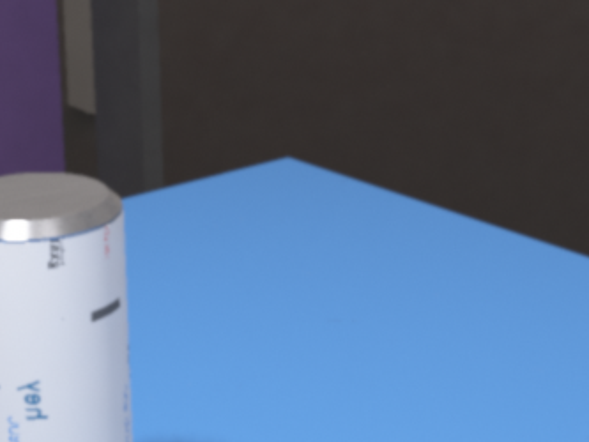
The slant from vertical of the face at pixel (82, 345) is 0 degrees.
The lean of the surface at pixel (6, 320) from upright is 0 degrees.
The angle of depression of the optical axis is 19 degrees.
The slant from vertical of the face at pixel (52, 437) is 0 degrees.
